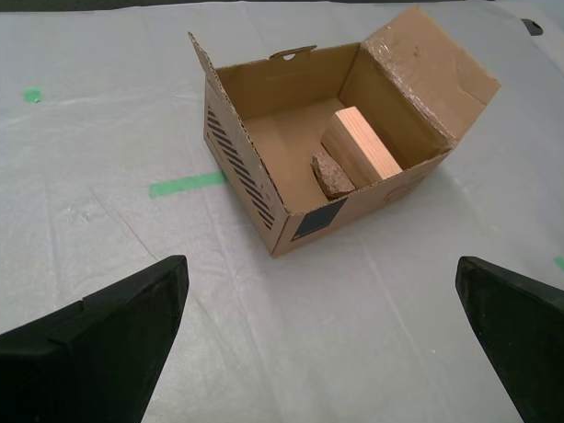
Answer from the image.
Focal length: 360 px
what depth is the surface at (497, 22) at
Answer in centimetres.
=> 81.0 cm.
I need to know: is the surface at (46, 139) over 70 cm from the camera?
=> No.
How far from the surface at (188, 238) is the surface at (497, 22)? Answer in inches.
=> 33.6 in.
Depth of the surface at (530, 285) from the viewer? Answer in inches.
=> 3.2 in.
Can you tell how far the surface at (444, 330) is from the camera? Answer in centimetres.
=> 41.7 cm.
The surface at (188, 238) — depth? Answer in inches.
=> 16.2 in.
